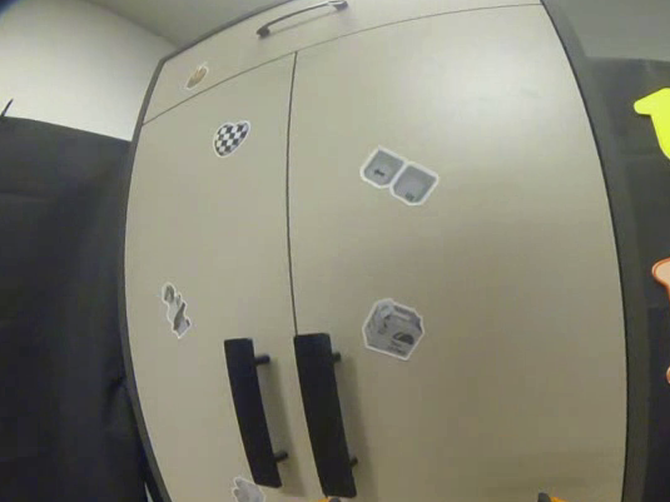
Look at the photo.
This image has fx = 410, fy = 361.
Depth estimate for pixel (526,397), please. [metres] 0.232 m
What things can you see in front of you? A beige cabinet, handles, stickers, dark fabric-like material, a pale wall, and bright shapes at the right.
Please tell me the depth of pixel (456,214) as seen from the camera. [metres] 0.280 m
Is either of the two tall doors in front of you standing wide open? No, both doors are closed.
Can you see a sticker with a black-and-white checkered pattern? Yes, there is one.
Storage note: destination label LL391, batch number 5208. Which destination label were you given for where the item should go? The destination label is LL391.
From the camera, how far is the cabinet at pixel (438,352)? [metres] 0.269 m
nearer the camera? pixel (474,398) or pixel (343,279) pixel (474,398)
